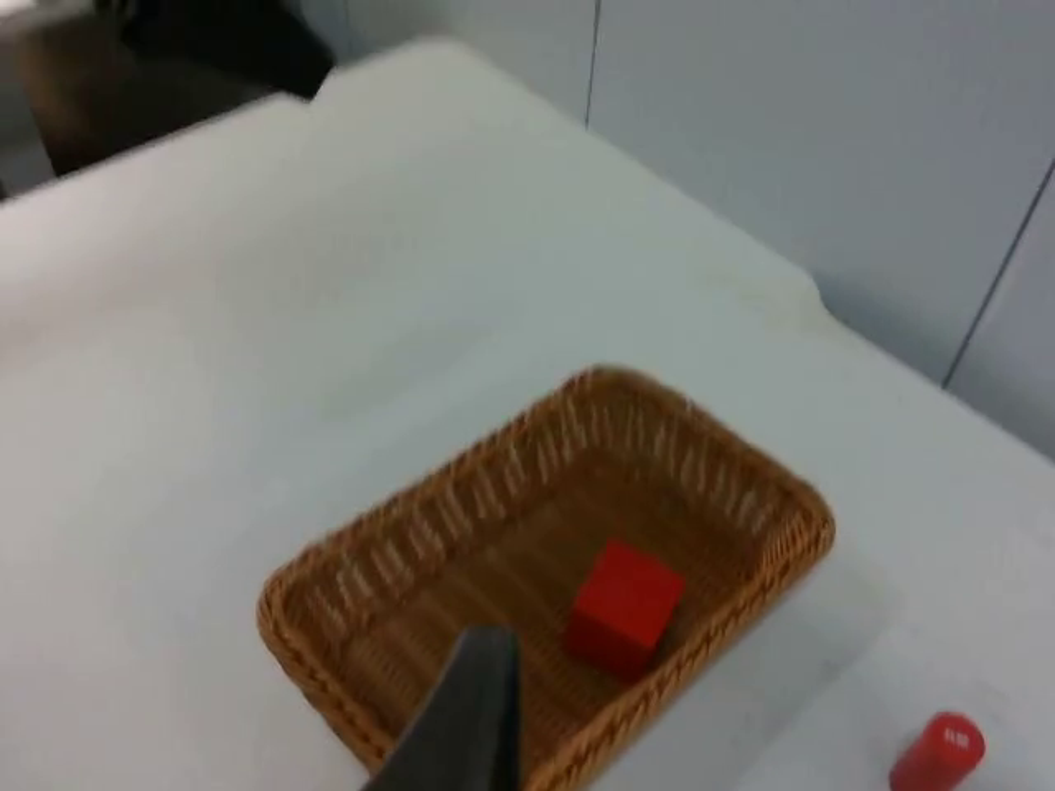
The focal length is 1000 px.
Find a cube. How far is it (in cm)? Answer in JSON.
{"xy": [625, 608], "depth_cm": 53.9}
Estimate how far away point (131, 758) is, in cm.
53.3
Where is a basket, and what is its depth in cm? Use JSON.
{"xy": [332, 602], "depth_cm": 56.8}
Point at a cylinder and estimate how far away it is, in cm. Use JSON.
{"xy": [938, 757], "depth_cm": 50.3}
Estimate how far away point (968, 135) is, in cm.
68.9
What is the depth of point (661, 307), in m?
0.819
